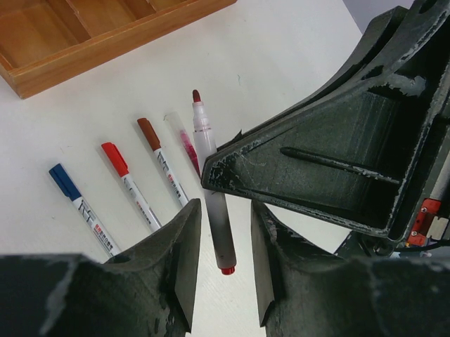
**Question:** Moving from the blue-capped white pen near (58, 173) to the plain white pen near (204, 136), does the horizontal pixel coordinate increase?
**Answer:** yes

**Question:** If this photo were flipped left to right, would the red plastic cap near (110, 149) appear to the left or right of the plain white pen near (204, 136)?
**Answer:** right

**Question:** Rebuilding this photo as paper cutout layers, should the plain white pen near (204, 136) be placed behind the red plastic cap near (110, 149)?
**Answer:** no

**Question:** To drag the blue-capped white pen near (58, 173) toward the centre of the photo, which way should it be pulled, right or left?
**Answer:** right

**Question:** Would the plain white pen near (204, 136) need a longer hook than the red plastic cap near (110, 149) to pull it in to the camera?
**Answer:** no

